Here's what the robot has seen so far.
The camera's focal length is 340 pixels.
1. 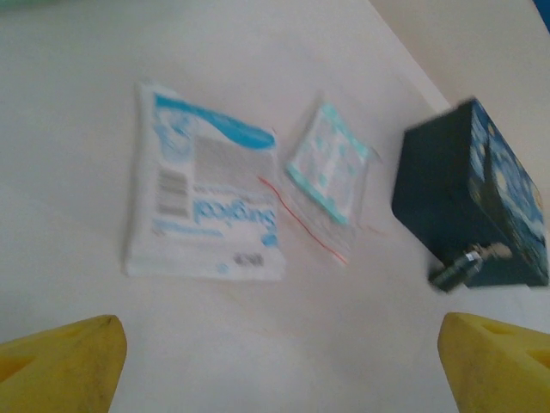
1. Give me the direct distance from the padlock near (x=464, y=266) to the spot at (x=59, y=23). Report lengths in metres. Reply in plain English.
That's roughly 0.363 m.
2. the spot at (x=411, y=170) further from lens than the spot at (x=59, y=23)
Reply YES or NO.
YES
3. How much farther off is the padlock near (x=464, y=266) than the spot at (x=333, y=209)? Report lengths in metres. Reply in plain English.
0.059 m behind.
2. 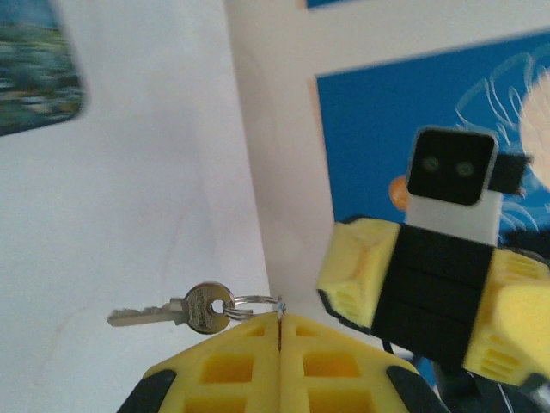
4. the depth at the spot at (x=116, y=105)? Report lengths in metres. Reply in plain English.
Close to 0.267 m.
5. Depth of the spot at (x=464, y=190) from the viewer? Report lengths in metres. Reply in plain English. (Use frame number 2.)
Roughly 0.188 m from the viewpoint.
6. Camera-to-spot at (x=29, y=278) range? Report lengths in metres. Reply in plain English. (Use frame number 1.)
I'd estimate 0.141 m.
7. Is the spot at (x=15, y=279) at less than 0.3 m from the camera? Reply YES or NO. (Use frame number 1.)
YES
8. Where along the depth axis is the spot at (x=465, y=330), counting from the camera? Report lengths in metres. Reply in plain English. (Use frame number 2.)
The camera is 0.169 m from the spot at (x=465, y=330).
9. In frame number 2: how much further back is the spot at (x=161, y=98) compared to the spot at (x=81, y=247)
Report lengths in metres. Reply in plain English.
Approximately 0.114 m.
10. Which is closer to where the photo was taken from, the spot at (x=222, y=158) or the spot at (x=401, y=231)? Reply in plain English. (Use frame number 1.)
The spot at (x=222, y=158), I think.
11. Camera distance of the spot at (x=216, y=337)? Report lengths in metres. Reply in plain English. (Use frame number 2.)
Close to 0.077 m.
